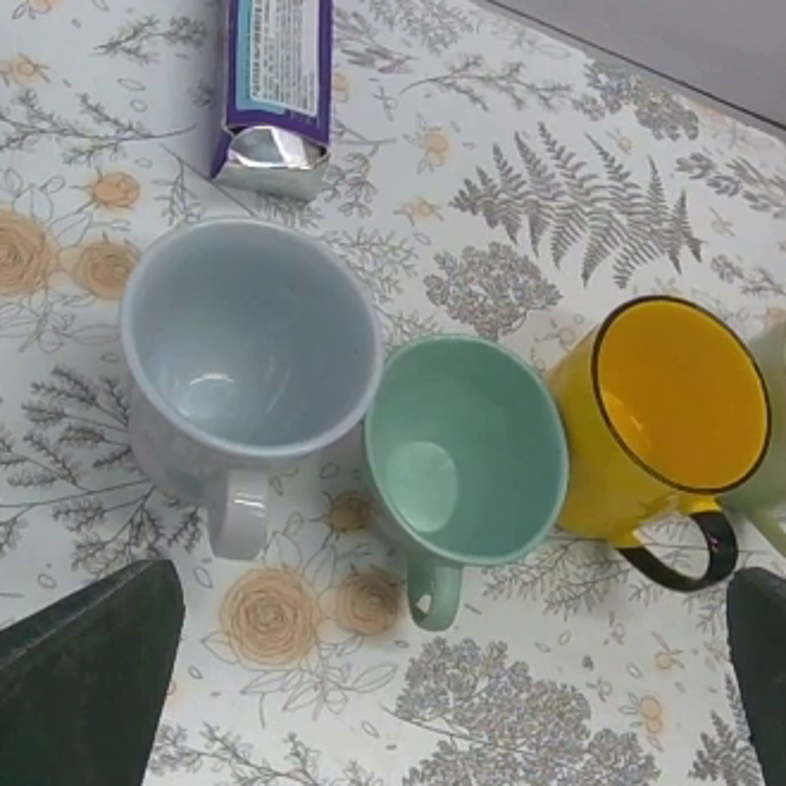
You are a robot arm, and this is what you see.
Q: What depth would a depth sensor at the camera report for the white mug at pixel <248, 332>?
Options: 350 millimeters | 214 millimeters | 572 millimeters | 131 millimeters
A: 350 millimeters
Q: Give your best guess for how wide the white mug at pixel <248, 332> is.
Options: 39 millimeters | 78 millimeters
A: 78 millimeters
